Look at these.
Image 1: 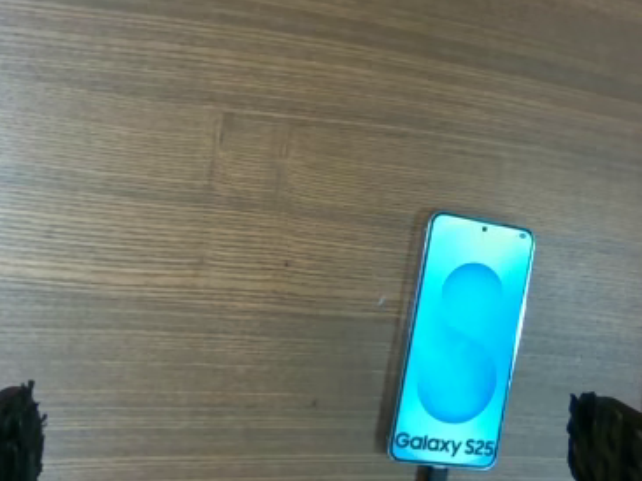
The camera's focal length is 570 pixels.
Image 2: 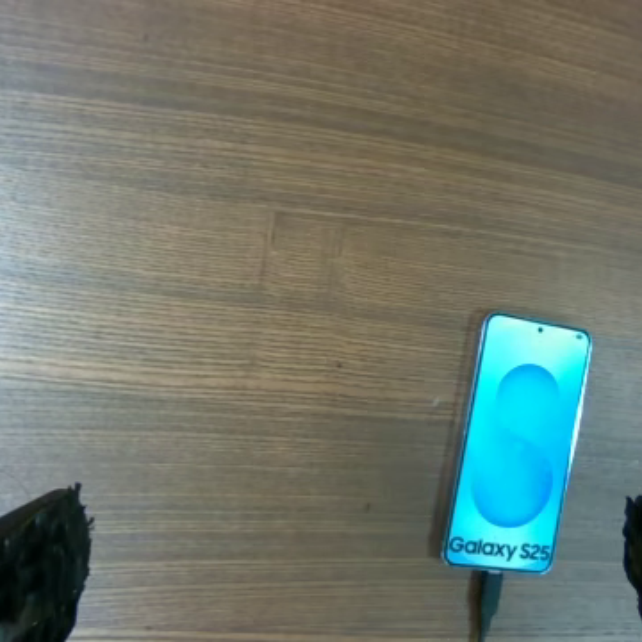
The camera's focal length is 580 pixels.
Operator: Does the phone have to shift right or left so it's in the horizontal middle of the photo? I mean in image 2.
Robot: Left.
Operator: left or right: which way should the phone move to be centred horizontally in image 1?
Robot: Left.
